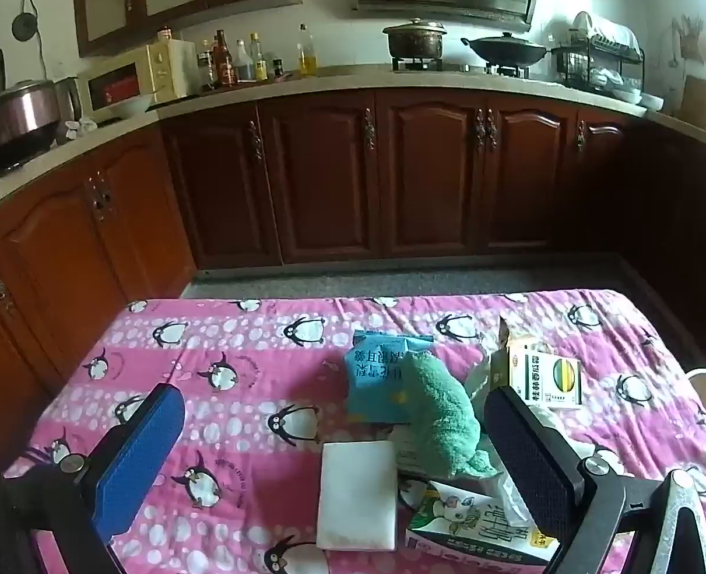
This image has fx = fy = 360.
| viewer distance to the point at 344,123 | 115.9 centimeters |
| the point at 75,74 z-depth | 109.7 centimeters |
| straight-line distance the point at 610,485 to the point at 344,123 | 126.3 centimeters |
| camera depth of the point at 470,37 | 139.0 centimeters |
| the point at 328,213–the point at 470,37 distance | 116.5 centimeters |
